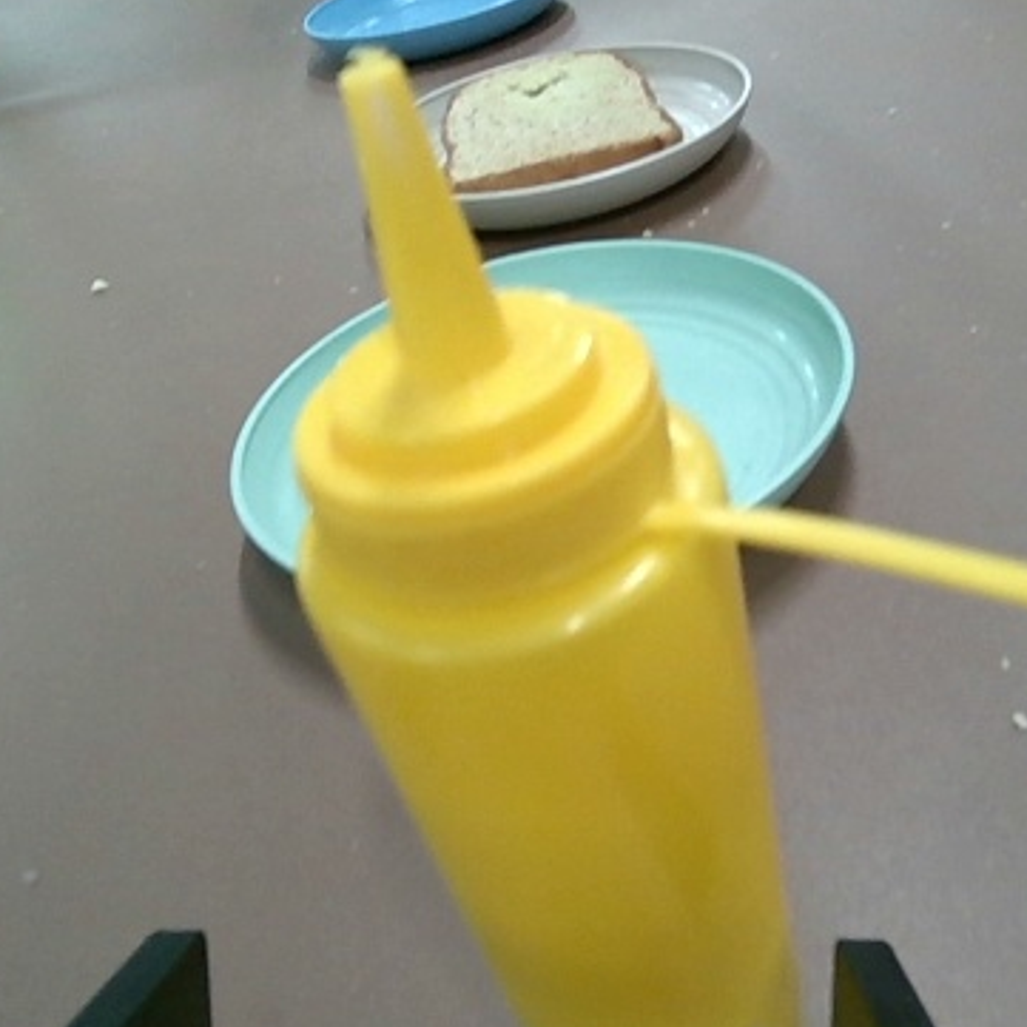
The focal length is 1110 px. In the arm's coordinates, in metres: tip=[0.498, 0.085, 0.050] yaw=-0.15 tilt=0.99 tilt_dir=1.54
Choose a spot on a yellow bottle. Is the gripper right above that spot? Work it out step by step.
Yellow bottle: pixel (556, 792)
Going straight down, the gripper lands at: (532, 966)
Gap right in the picture ≈ 0.017 m
Gap up in the picture ≈ -0.015 m (measured parallel to the ground, though from here the point appears above the landing spot)
Picture right, in the arm's axes = (cos(yaw), sin(yaw)) = (cos(-0.15), sin(-0.15)) = (0.989, -0.149)
Picture up, in the arm's axes = (-sin(yaw), cos(yaw)) = (0.149, 0.989)
Move = gap right · picture right + gap up · picture up = 0.017 · (0.989, -0.149) + (-0.015) · (0.149, 0.989) = (0.015, -0.017) m
Target = tip + move = (0.498, 0.085) + (0.015, -0.017) = (0.513, 0.068) m
Distance to move = √(0.015² + (-0.017)²) = 0.023 m
Lined up (within 0.02 m)? 0.023 ≥ 0.02, so no
